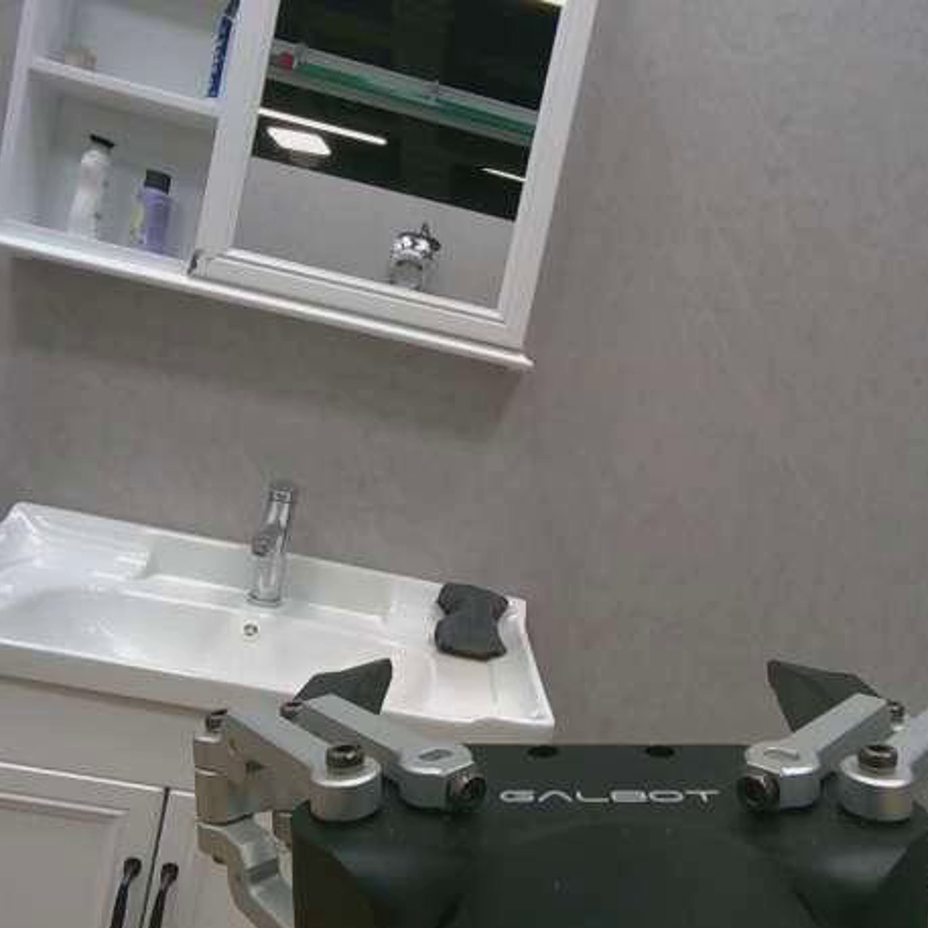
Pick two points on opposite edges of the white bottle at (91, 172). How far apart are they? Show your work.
True size ≈ 14.0 cm
Opposite edges: (82, 234), (97, 136)
Size in the image = √((97 − 82)² + (234 − 136)²) = 99 px
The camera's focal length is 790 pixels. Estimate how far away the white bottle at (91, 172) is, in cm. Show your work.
Distance = focal length × true size ÷ size in the image = 790 × 14.0 ÷ 99 = 111.7 cm
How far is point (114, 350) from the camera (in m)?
1.184
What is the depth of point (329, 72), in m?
1.085
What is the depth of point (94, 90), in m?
1.082
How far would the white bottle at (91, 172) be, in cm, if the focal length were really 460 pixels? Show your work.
Distance = focal length × true size ÷ size in the image = 460 × 14.0 ÷ 99 = 65.1 cm
